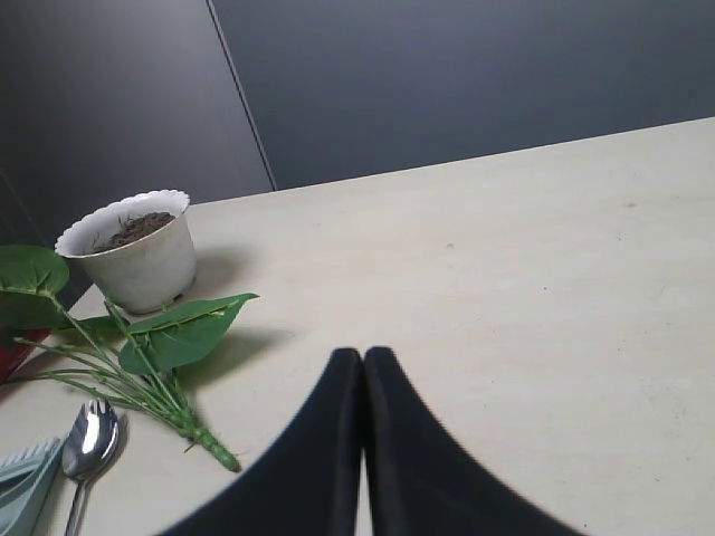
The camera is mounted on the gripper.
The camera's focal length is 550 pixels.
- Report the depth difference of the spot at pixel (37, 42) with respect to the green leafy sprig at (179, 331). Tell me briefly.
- Roughly 62.9 centimetres.
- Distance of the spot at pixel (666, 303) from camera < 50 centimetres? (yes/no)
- Yes.
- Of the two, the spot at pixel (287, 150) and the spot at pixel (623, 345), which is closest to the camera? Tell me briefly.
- The spot at pixel (623, 345) sits closer.
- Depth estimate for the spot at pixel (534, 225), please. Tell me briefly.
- Depth: 54.1 centimetres.
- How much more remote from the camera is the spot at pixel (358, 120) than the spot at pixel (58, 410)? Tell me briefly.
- 55.6 centimetres.
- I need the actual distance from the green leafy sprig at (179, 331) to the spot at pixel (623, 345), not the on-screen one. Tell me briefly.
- approx 33.6 centimetres
